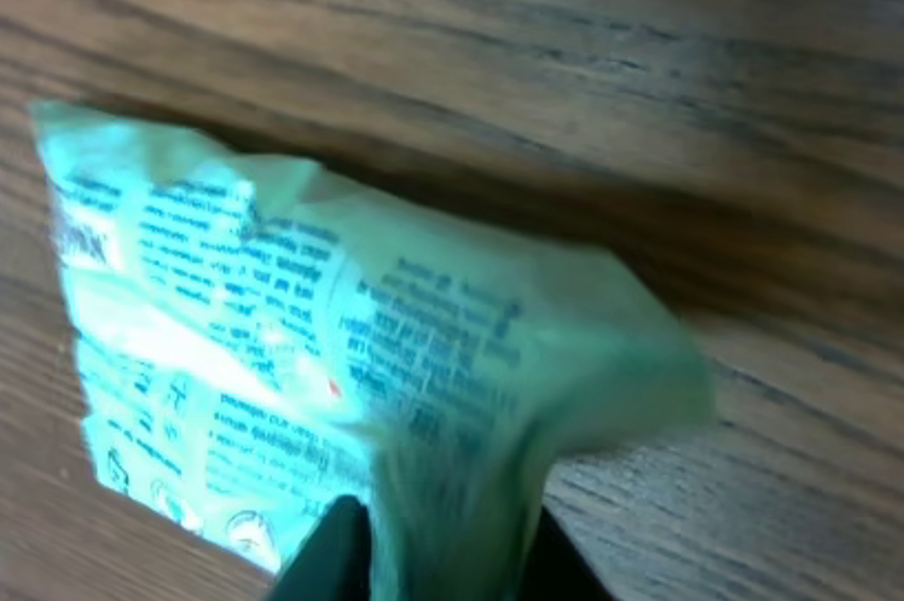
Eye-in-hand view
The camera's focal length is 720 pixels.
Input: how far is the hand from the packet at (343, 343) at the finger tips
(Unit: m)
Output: 0.032m.
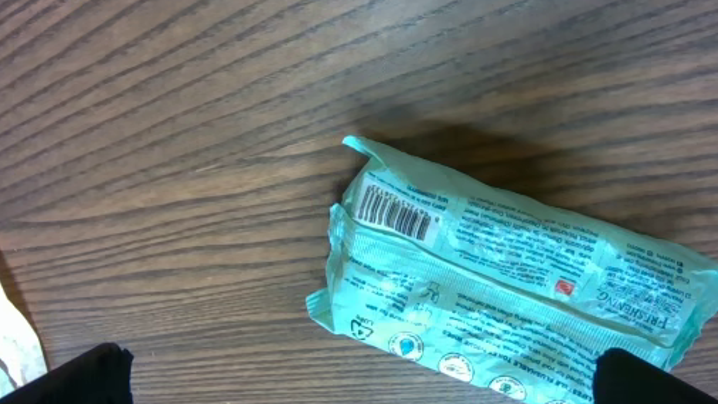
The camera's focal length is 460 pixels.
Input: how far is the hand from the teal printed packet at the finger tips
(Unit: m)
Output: 0.062m.
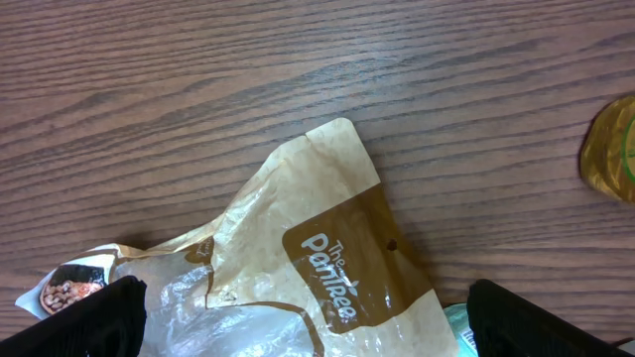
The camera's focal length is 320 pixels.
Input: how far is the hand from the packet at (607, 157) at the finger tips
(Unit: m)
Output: 0.176m.
